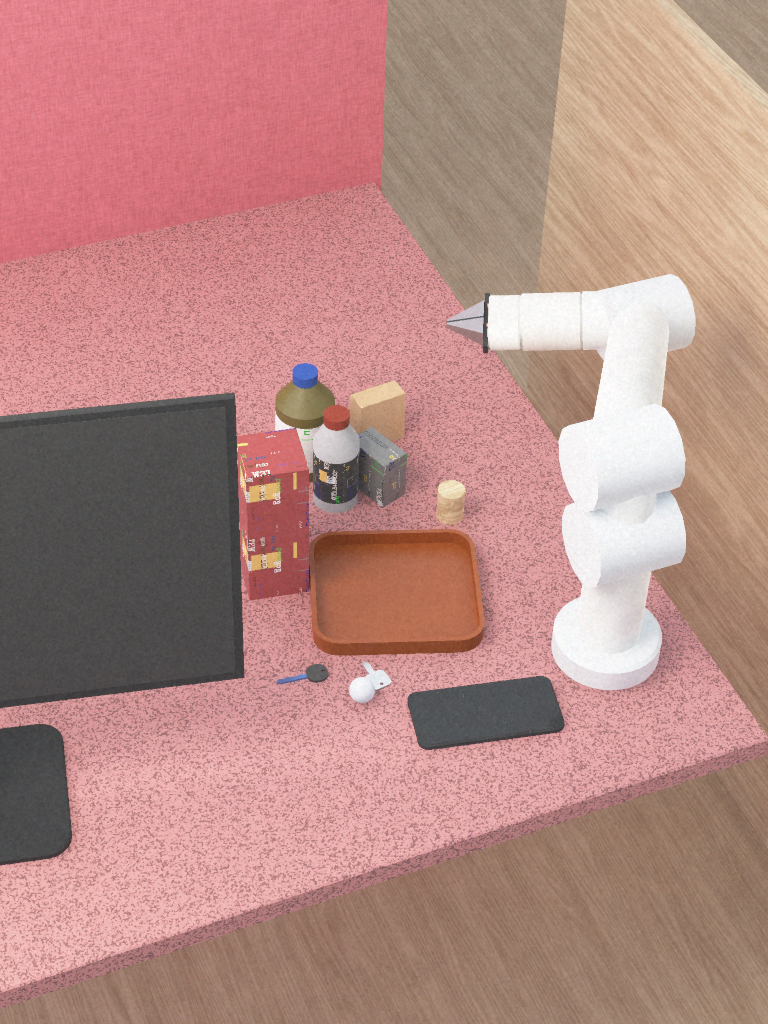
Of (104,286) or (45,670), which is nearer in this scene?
(45,670)

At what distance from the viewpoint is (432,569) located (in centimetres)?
224.6

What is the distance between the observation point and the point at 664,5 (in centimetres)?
250.2

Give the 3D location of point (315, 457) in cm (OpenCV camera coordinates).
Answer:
(-7.9, -6.3, 226.9)

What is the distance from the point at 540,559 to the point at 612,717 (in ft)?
0.798

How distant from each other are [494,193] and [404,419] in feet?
5.566

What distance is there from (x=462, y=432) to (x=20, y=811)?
755 mm

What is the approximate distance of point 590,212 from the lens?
112.13 inches

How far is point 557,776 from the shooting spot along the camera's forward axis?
2040 millimetres

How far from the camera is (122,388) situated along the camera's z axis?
8.078ft

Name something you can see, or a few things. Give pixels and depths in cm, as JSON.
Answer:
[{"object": "phone", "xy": [485, 712], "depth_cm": 208.8}, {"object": "key", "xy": [377, 677], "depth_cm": 212.6}]

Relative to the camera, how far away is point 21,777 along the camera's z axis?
200.7cm

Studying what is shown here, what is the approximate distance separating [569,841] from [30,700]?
1.151m

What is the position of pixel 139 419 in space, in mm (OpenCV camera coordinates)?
(-209, -79, 1679)

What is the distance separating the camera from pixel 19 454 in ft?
5.514

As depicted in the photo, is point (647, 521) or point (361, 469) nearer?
point (647, 521)

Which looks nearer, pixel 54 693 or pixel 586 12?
pixel 54 693

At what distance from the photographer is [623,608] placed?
2.069 m
